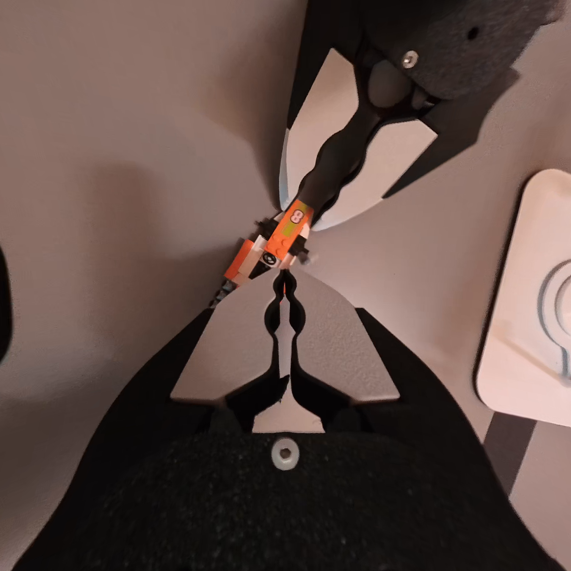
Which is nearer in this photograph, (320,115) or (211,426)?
(211,426)

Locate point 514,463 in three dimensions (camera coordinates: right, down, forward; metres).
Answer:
(0.217, 0.168, 0.227)

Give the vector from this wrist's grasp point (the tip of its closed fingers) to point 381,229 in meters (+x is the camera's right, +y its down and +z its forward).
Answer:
(0.082, -0.040, 0.060)

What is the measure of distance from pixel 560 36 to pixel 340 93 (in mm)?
274

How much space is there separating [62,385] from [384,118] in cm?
27.7

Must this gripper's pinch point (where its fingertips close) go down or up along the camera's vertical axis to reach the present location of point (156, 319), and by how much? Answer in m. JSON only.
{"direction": "down", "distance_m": 0.034}

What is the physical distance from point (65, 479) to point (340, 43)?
1.072 ft

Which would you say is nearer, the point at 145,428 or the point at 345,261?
the point at 145,428

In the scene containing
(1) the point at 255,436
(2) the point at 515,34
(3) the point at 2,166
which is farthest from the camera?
(3) the point at 2,166

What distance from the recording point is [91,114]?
174 millimetres

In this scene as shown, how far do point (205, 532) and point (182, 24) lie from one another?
28.2cm

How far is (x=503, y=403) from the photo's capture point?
21.9 cm

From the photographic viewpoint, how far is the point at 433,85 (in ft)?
0.36

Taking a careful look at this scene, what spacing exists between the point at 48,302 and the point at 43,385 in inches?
2.39

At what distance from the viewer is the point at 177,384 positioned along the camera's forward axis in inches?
2.65

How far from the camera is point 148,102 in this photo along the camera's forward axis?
17.8 cm

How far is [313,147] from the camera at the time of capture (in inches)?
5.63

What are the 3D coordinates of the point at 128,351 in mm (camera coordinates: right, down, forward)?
(-120, 50, 182)

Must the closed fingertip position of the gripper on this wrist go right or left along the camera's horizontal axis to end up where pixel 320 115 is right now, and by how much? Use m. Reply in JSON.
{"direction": "right", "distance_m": 0.019}

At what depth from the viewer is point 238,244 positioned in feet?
0.62

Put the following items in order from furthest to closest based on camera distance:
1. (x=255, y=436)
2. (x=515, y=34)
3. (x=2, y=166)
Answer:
1. (x=2, y=166)
2. (x=515, y=34)
3. (x=255, y=436)

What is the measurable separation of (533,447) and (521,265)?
175mm

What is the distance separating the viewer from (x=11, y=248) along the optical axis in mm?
170

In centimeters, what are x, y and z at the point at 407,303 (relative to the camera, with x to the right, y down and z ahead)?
(10.6, 1.6, 20.9)

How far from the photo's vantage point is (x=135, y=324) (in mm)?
182

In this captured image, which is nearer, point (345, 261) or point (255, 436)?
point (255, 436)

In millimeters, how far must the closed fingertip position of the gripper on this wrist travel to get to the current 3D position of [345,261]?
77
